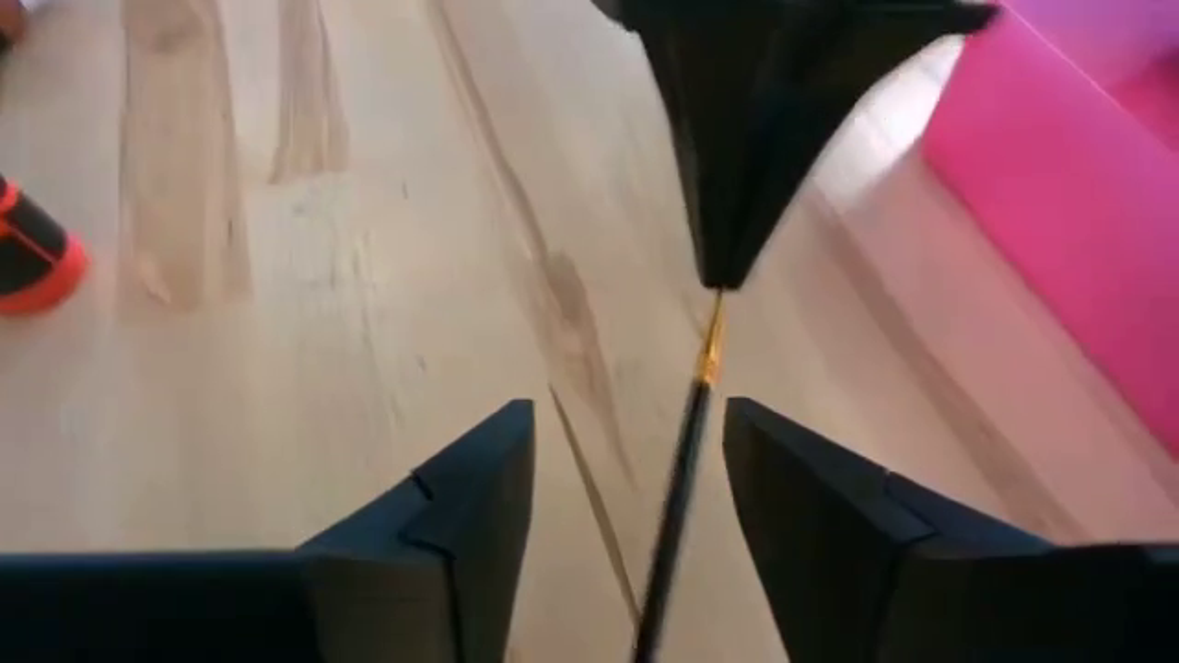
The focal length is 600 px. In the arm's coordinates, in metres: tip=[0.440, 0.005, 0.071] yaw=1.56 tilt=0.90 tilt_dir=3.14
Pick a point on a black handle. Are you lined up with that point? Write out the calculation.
Black handle: at (671, 505)
Spot straight below the gripper: (624, 526)
Offset right in the image ≈ 0.014 m
Offset up in the image ≈ 0.006 m
Image right, in the arm's axes = (cos(yaw), sin(yaw)) = (cos(1.56), sin(1.56)) = (0.011, 1.000)
Image up, in the arm's axes = (-sin(yaw), cos(yaw)) = (-1.000, 0.011)
Move = offset right * image right + offset up * image up = 0.014 * (0.011, 1.000) + 0.006 * (-1.000, 0.011) = (-0.006, 0.014) m
Target = tip + move = (0.440, 0.005) + (-0.006, 0.014) = (0.434, 0.019) m
Length of the move = sqrt((-0.006)^2 + 0.014^2) = 0.015 m
Lined up (within 0.02 m)? 0.015 < 0.02, so yes
